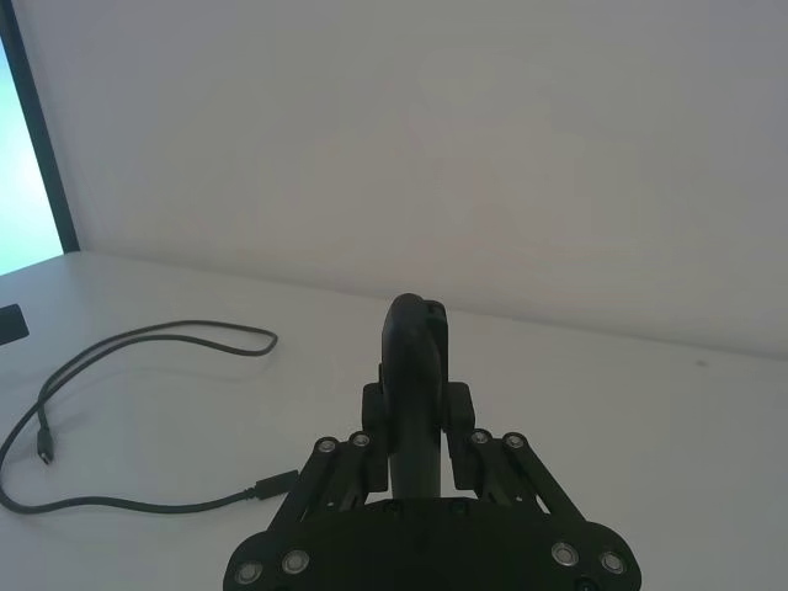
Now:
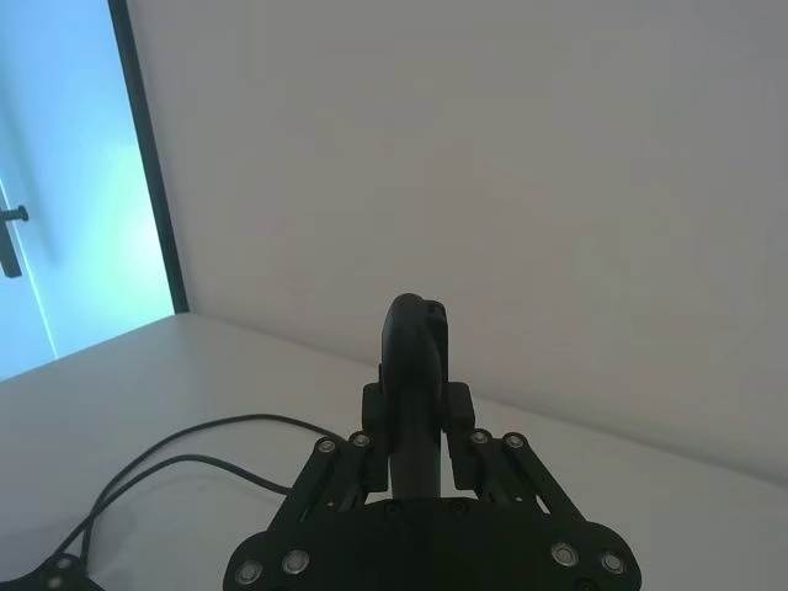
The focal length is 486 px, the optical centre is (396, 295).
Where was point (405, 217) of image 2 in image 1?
[305, 139]
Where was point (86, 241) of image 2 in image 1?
out of view
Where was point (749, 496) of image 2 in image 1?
[573, 335]
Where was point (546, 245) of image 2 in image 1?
[425, 158]
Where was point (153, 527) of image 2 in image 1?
[104, 405]
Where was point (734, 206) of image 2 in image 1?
[558, 120]
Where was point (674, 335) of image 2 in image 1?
[522, 224]
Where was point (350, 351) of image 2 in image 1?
[258, 269]
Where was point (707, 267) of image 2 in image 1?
[542, 169]
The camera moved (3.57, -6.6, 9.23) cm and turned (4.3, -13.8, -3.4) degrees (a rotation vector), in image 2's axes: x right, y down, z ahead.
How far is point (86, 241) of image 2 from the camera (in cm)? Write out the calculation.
Same point in image 1: out of view, so can't triangulate
Estimated depth ≈ 96.5 cm
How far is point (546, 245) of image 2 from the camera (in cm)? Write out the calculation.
Same point in image 1: (425, 158)
Lens distortion: small
Without the rotation = (425, 158) rotated by (-4.3, 13.8, 3.4) degrees = (552, 197)
Parallax in y = 197 − 245 = -48 px
Pixels from centre = 197 − 295 = -98 px
Depth = (focal length × move down − pixels from centre × move ahead) ÷ parallax = (486 × (-6.6) − (-98) × 9.23) ÷ (-48) = (-3207.6 − (-904.54)) ÷ (-48) = -2303.06 ÷ (-48) = 48.0 cm
